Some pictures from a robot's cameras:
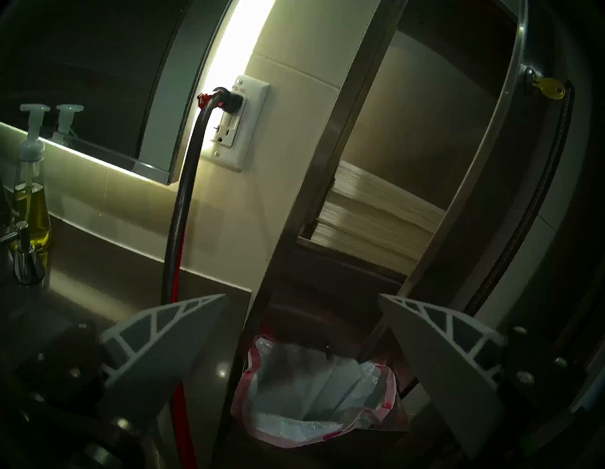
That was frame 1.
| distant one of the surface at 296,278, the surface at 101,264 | surface at 296,278 |
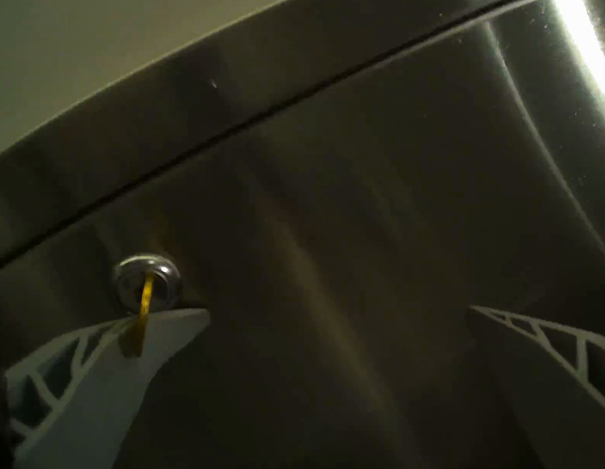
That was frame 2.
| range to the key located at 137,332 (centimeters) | 8.6 |
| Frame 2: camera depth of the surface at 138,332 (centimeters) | 8.7 |
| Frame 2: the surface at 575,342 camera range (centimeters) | 7.0 |
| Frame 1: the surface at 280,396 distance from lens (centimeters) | 54.2 |
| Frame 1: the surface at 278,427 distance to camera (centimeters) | 34.5 |
